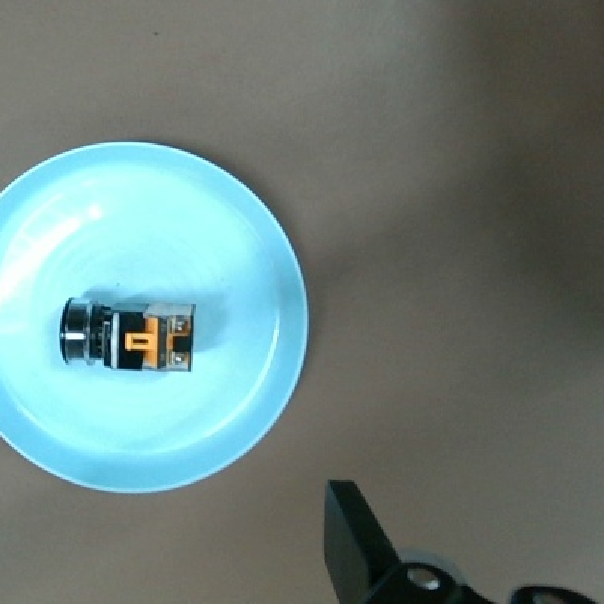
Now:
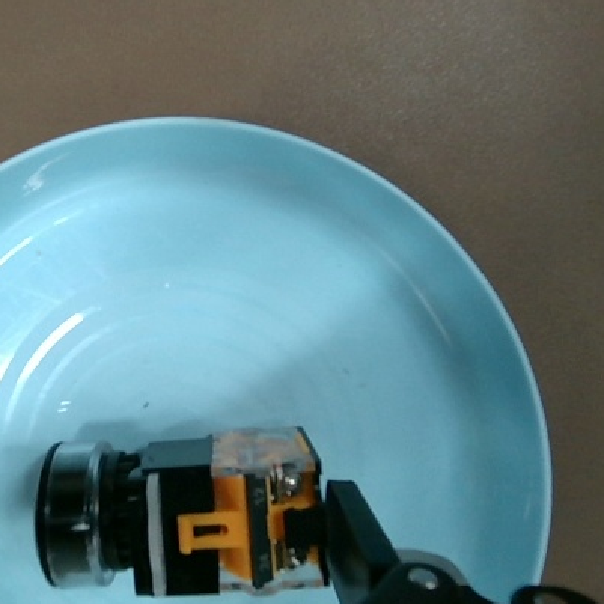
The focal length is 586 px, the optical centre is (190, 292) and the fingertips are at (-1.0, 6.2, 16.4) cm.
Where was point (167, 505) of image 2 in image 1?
[121, 328]
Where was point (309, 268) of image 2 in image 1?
[210, 226]
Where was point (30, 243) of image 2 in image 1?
[64, 194]
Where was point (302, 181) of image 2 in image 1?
[209, 183]
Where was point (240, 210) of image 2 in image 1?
[177, 191]
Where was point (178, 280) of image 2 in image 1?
[141, 223]
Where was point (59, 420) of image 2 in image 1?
[72, 286]
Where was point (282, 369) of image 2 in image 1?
[189, 274]
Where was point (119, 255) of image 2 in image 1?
[112, 205]
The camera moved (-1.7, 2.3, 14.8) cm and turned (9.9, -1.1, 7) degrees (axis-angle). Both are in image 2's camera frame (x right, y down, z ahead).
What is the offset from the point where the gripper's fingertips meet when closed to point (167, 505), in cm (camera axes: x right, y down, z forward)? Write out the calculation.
Match in image 1: (121, 328)
Lens distortion: small
With the camera's turn undone = (121, 328) rotated by (-9.9, 1.1, -7) degrees = (142, 439)
Parallax in y = 439 - 505 = -66 px
Pixels from centre = 439 - 292 = 147 px
Depth = (focal length · move down - pixels from centre · move ahead) / parallax = (586 · 2.3 - 147 · 14.8) / (-66) = (1347.8 - 2175.6) / (-66) = -827.8 / (-66) = 12.5 cm
Right of the camera = (x - centre x) · depth / focal length = (167 - 190) · 12.5 / 586 = -0.5 cm
Down from the camera = (y - centre y) · depth / focal length = (505 - 292) · 12.5 / 586 = 4.5 cm
From the fingertips = (right, down, depth) - fingertips = (-0.5, 4.5, 12.5) - (-1.0, 6.2, 16.4) = (0.5, -1.7, -3.9) cm
Between the fingers? no
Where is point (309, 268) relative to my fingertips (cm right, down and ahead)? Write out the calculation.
Match in image 1: (210, 226)
Lens distortion: small
With the camera's turn undone = (210, 226) rotated by (-9.9, 1.1, -7) degrees = (219, 325)
Parallax in x = 219 - 309 = -90 px
Pixels from centre = 219 - 190 = 29 px
Depth = (focal length · move right - pixels from centre · move ahead) / parallax = (586 · (-1.7) - 29 · 14.8) / (-90) = (-996.2 - 429.2) / (-90) = -1425.4 / (-90) = 15.8 cm
Right of the camera = (x - centre x) · depth / focal length = (309 - 190) · 15.8 / 586 = 3.2 cm
Down from the camera = (y - centre y) · depth / focal length = (268 - 292) · 15.8 / 586 = -0.6 cm
From the fingertips = (right, down, depth) - fingertips = (3.2, -0.6, 15.8) - (-1.0, 6.2, 16.4) = (4.2, -6.8, -0.6) cm
Between the fingers? no
